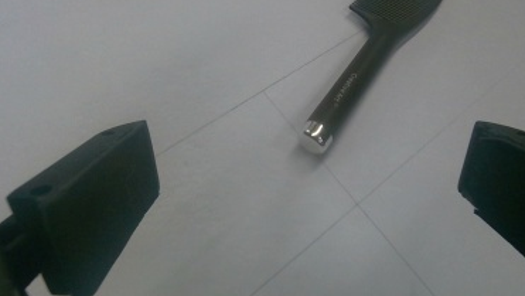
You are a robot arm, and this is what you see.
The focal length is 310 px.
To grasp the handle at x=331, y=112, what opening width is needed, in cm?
From the image, the width of the handle at x=331, y=112 is estimated at 1.5 cm.
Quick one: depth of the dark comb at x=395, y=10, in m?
The dark comb at x=395, y=10 has a depth from the camera of 0.220 m.
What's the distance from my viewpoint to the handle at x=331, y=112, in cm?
Relative to the camera, the handle at x=331, y=112 sits at a depth of 17.6 cm.
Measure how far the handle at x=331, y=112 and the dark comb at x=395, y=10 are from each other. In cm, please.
The handle at x=331, y=112 and the dark comb at x=395, y=10 are 10.6 cm apart.
